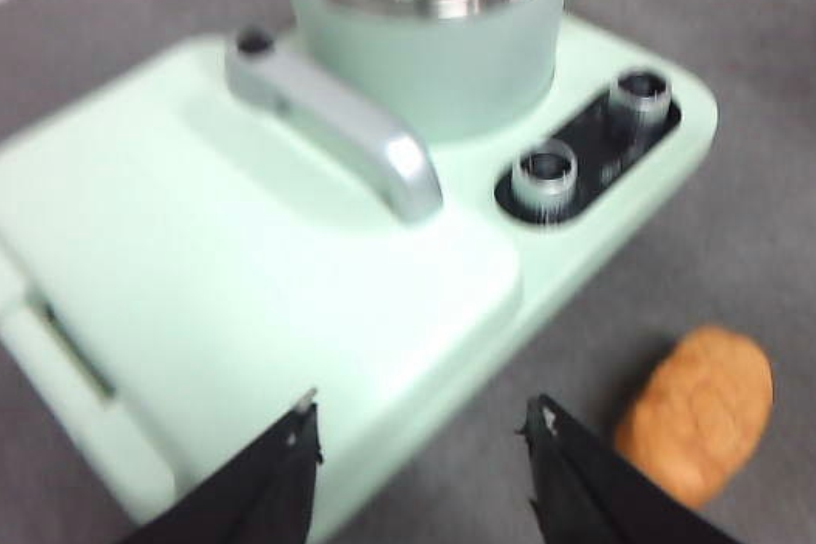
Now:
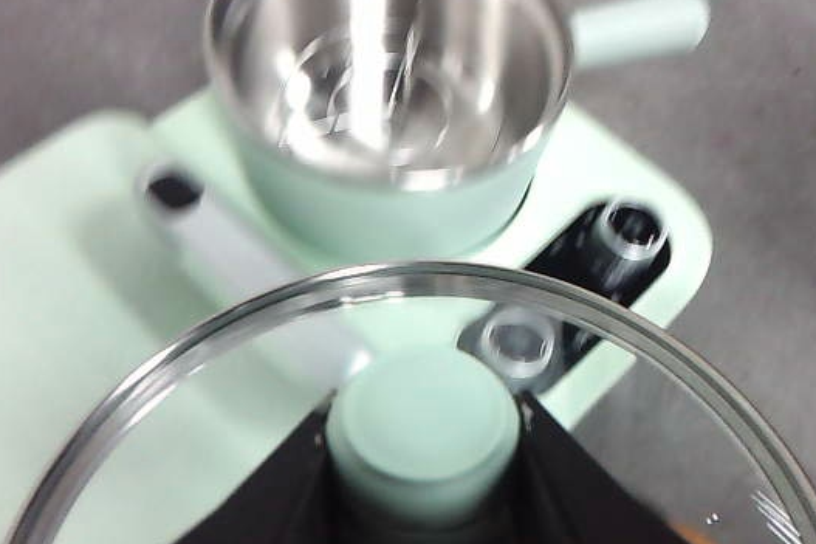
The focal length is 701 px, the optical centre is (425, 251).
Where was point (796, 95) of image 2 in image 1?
[797, 27]
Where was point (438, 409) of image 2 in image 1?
out of view
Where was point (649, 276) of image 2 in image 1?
[662, 129]
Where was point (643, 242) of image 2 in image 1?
[650, 94]
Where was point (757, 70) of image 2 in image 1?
[759, 13]
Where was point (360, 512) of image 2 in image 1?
moved
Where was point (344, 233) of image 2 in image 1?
[392, 92]
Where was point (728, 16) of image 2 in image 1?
out of view
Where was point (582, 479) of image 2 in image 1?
on the gripper
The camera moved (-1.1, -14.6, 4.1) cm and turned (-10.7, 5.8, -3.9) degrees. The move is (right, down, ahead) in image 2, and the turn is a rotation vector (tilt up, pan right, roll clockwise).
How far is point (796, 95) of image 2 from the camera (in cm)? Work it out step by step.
Match in image 1: (797, 27)
Lens distortion: small
Corrected for the turn = (797, 27) rotated by (10.7, -5.8, 3.9) degrees = (753, -87)
Parallax in y = -87 - 95 = -182 px
Pixels from centre = -87 - 251 = -338 px
Depth = (focal length * move down - pixels from centre * move ahead) / parallax = (701 * (-14.6) - (-338) * 4.1) / (-182) = (-10234.6 - (-1385.8)) / (-182) = -8848.8 / (-182) = 48.6 cm
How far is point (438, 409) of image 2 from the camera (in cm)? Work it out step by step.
Match in image 1: out of view, so can't triangulate
Estimated depth: about 10.5 cm
